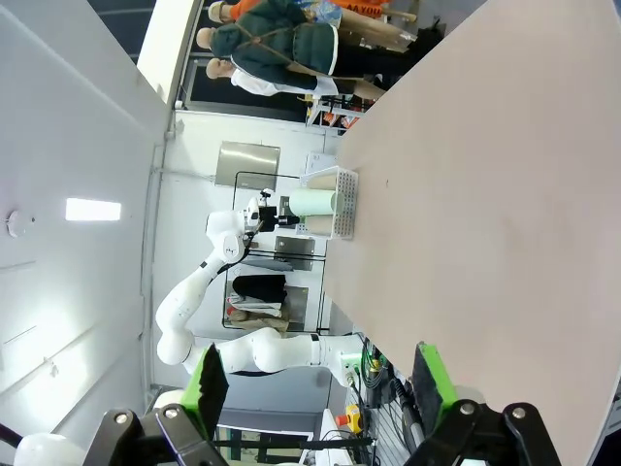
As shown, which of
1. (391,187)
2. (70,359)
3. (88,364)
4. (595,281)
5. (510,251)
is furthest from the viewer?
(88,364)

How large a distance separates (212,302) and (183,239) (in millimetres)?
880

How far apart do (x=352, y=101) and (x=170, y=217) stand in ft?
8.672

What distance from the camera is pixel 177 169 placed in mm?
4194

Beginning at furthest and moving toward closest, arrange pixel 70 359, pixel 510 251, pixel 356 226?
pixel 70 359, pixel 356 226, pixel 510 251

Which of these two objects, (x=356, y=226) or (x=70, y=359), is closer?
(x=356, y=226)

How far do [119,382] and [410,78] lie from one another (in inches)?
166.27

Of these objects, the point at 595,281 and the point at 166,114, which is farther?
the point at 166,114

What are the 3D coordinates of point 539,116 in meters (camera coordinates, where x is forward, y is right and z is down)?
(0.305, 0.244, -0.142)

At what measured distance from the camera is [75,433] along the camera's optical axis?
2.224 metres

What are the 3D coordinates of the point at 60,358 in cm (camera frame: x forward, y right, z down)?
(202.0, -184.8, 80.8)

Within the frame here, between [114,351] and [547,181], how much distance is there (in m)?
3.819

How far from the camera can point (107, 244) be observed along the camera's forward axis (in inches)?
111.95

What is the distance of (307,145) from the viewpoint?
174.47 inches

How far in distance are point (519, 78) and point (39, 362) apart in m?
2.632

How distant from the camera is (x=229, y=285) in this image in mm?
4343

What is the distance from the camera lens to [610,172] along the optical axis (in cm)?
21.6

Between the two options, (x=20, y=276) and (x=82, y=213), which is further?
(x=82, y=213)

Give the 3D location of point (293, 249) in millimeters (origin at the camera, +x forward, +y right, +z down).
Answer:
(4520, -249, 21)

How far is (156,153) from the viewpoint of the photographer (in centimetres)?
392.8

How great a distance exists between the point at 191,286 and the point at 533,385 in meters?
1.033

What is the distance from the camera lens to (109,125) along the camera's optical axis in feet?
8.142

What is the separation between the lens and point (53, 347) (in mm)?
1930
